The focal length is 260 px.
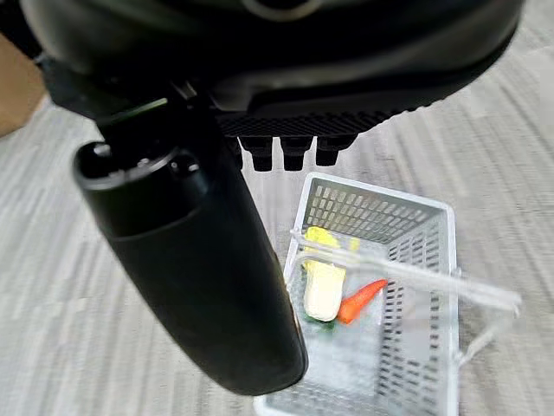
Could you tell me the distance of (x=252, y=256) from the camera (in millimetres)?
71

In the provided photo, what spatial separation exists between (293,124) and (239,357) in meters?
0.075

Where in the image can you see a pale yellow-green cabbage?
[325,282]

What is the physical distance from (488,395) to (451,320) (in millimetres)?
304

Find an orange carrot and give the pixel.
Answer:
(362,300)

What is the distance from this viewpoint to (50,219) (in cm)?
121.6

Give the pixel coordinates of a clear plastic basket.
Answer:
(423, 250)

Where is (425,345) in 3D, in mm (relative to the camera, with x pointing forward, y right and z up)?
(428, 244, -211)

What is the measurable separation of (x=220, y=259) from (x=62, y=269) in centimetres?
126.7

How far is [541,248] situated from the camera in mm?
617

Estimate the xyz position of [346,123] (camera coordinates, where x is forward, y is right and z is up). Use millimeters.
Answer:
(70, 19, 25)

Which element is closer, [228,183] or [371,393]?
[228,183]

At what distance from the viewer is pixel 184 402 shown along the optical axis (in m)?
0.601

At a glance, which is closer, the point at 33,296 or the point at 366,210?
the point at 366,210

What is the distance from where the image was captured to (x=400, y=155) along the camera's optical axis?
0.830m

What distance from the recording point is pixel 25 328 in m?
0.937

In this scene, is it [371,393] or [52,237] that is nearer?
[371,393]

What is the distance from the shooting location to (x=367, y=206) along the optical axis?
21.01 inches

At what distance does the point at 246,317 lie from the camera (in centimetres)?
7.8

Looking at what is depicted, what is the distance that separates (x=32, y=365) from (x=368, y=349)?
103.5 cm
